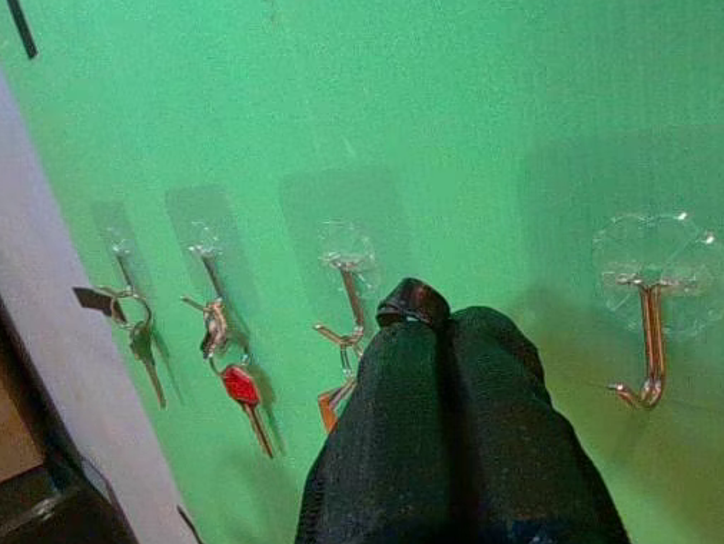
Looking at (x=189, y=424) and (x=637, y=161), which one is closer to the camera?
(x=637, y=161)

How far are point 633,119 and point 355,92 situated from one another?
2.72 inches

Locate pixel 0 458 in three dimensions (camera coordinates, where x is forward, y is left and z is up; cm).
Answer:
(76.0, 47.0, -24.3)

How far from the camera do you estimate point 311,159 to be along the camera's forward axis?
16.6 centimetres

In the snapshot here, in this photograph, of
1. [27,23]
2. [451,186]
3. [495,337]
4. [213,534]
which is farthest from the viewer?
[213,534]

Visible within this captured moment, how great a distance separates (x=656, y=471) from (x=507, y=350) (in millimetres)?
62

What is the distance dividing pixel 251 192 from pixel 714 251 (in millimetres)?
142

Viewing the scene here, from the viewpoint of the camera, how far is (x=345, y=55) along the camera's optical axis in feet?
0.464

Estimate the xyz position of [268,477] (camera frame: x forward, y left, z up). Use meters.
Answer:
(0.288, 0.047, -0.103)

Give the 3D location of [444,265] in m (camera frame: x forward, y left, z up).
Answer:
(0.143, -0.020, 0.002)

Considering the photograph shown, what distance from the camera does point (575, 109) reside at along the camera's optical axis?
0.105 metres

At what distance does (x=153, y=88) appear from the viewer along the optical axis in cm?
21.9

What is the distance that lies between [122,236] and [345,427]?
26.9 centimetres

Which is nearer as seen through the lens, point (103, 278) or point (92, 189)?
point (92, 189)

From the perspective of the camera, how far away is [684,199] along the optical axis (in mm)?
97

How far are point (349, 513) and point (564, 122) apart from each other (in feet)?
0.269

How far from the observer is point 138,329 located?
12.50 inches

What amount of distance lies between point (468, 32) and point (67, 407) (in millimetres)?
759

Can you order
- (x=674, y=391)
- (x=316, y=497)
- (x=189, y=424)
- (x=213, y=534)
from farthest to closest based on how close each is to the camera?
(x=213, y=534) → (x=189, y=424) → (x=674, y=391) → (x=316, y=497)

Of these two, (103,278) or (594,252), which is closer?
(594,252)

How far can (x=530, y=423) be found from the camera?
6.6 cm

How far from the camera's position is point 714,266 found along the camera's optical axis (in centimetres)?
9.8

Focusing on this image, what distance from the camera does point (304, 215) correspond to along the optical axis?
179 millimetres
